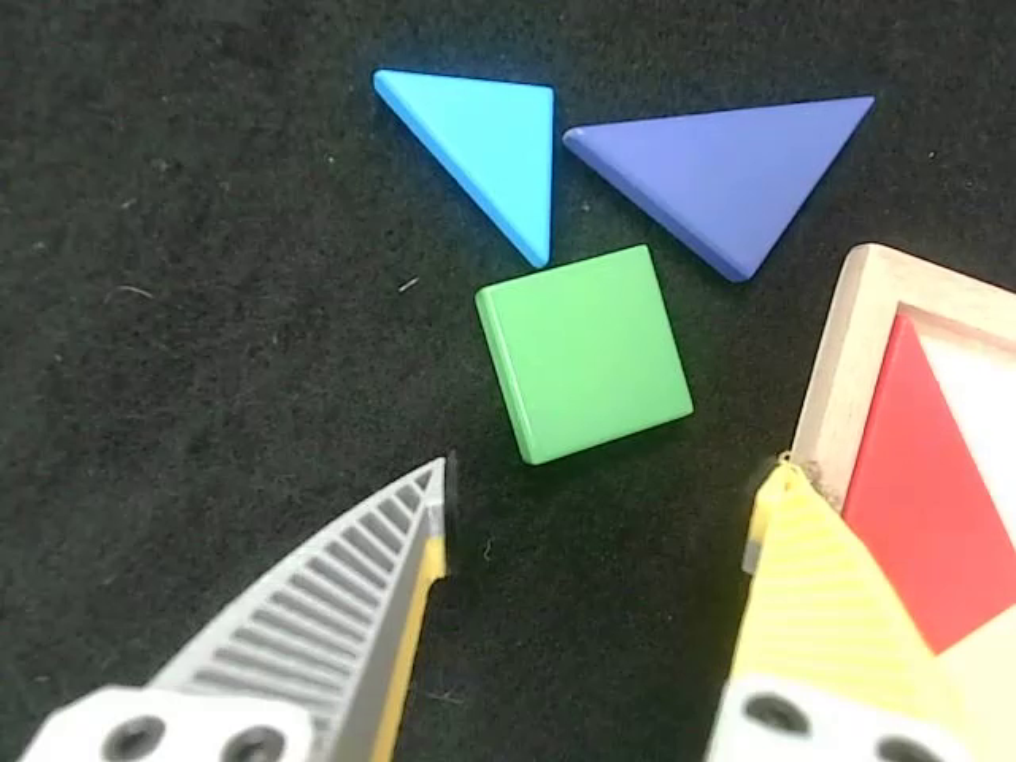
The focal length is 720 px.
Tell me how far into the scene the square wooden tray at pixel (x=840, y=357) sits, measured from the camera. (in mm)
151
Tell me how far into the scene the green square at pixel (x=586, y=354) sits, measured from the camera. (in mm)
139
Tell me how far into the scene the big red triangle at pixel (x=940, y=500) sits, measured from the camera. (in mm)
153
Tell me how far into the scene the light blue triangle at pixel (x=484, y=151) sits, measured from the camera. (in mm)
136
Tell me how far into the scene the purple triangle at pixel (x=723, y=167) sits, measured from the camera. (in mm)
144
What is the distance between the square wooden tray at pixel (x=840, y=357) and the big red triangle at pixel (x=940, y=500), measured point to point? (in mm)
38
